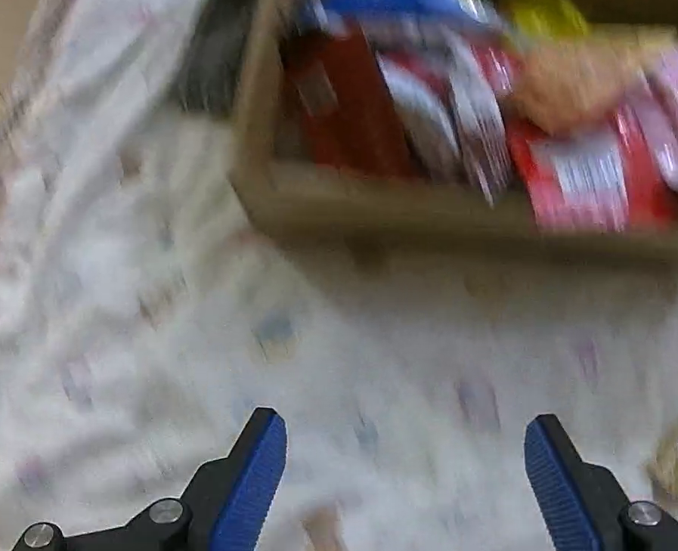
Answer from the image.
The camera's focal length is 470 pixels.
Prompt: does the yellow wrapper at 541,7 sit closer to the lens than the red foil bag at 590,181 does
Reply YES or NO.
Response: NO

Prompt: the depth at the open rectangular box at 507,218? A rough figure will do. Use a full sentence.
Response: The distance from the camera to the open rectangular box at 507,218 is 17 cm.

Prompt: distance between the spot at pixel 516,140 and the spot at pixel 476,154? A rough figure will do. Use a full sentence.
Response: The real-world distance between the spot at pixel 516,140 and the spot at pixel 476,154 is approximately 2 cm.

Prompt: How far is the spot at pixel 549,348 from me, looking through this camera? A rough figure will do. Tell me briefly.
Response: The spot at pixel 549,348 sits 22 cm from the camera.

